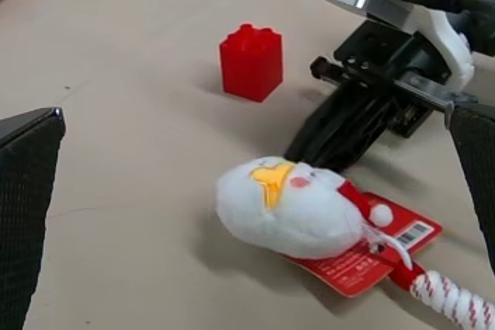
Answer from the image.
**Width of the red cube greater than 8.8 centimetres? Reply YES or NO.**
NO

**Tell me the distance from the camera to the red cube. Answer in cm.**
35.6 centimetres

